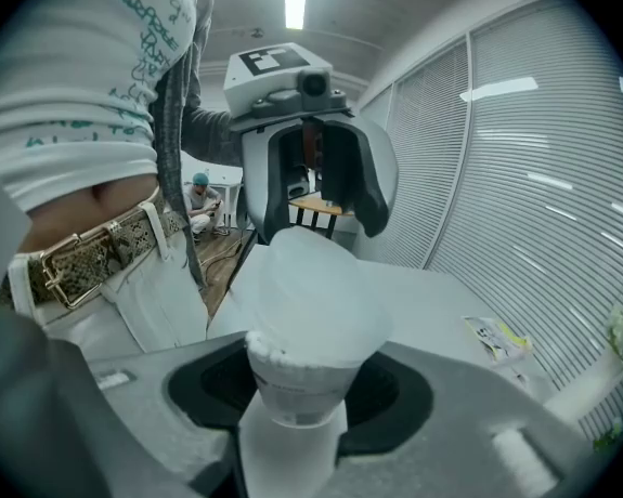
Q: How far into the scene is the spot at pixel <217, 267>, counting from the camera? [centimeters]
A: 175.1 cm
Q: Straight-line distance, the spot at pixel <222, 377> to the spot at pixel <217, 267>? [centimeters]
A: 200.6 cm
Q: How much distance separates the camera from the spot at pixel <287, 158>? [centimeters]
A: 13.0 cm
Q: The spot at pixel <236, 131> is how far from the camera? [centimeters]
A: 10.8 cm
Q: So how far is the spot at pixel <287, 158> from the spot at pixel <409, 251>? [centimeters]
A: 132.3 cm
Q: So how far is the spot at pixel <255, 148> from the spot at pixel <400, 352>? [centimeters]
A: 15.0 cm
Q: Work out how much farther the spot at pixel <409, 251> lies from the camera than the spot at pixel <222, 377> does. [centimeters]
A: 112.8 cm
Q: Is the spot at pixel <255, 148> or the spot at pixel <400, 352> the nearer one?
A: the spot at pixel <400, 352>
